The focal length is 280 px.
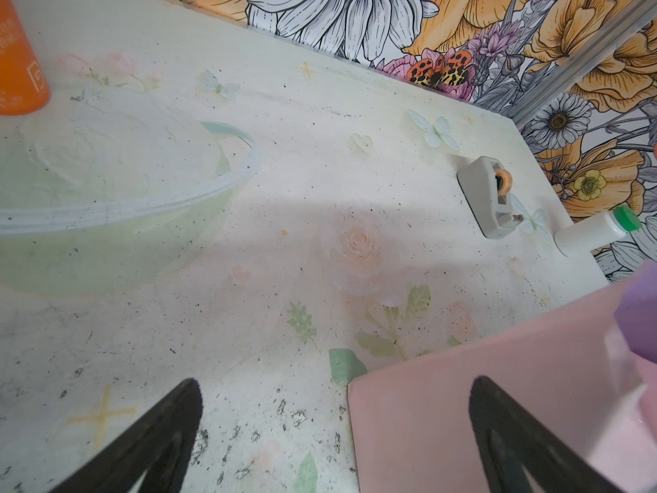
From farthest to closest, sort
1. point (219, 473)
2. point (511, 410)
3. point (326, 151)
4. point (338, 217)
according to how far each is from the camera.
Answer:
point (326, 151) → point (338, 217) → point (219, 473) → point (511, 410)

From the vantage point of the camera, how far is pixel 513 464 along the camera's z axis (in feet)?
0.264

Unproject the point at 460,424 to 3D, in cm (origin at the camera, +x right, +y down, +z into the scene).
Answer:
(6.4, 8.0, 13.5)

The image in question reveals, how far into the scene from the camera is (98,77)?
268mm

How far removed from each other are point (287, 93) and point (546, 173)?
69.7 cm

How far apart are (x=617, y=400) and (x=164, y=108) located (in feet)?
1.211

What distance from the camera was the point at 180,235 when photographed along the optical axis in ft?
0.786

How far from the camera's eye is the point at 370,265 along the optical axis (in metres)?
0.308

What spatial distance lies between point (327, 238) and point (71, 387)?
0.715 ft

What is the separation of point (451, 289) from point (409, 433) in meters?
0.213

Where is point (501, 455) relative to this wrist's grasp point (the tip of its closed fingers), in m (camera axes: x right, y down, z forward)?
(0.049, 0.010, -0.013)

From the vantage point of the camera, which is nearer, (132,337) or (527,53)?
(132,337)

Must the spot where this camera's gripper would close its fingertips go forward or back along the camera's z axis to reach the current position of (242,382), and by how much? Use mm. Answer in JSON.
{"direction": "forward", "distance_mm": 118}

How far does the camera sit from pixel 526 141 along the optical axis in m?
0.730

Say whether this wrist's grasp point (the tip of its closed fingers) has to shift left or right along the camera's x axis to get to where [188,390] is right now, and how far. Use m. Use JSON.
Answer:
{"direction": "left", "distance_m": 0.047}

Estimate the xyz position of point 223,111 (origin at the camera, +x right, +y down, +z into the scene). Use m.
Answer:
(-0.119, -0.143, 0.314)

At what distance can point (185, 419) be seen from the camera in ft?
0.293

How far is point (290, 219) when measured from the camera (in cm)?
29.1

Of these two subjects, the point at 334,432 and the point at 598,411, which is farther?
the point at 334,432

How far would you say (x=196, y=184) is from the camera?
10.40 inches

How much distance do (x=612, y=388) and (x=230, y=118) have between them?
13.83 inches

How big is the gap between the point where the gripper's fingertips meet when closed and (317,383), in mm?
152

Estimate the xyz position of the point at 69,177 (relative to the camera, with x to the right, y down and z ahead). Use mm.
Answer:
(-204, -51, 223)

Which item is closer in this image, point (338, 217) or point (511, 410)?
point (511, 410)

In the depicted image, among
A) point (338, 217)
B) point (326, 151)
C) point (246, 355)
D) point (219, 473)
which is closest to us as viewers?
point (219, 473)

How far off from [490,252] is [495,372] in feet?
1.122

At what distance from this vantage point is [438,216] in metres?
0.396
